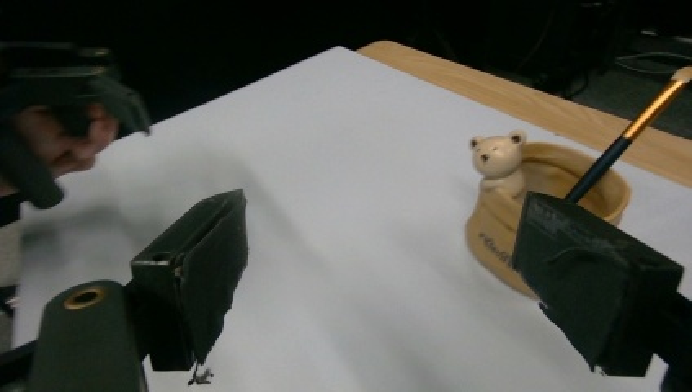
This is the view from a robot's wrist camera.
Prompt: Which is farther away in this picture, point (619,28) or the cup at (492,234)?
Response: Point (619,28)

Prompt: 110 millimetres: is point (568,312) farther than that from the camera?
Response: No

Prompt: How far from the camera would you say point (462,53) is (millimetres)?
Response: 1525 millimetres

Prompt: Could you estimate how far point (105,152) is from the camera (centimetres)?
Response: 47.6 centimetres

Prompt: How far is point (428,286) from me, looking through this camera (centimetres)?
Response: 25.8 centimetres

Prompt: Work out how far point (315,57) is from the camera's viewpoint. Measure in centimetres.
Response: 59.3 centimetres

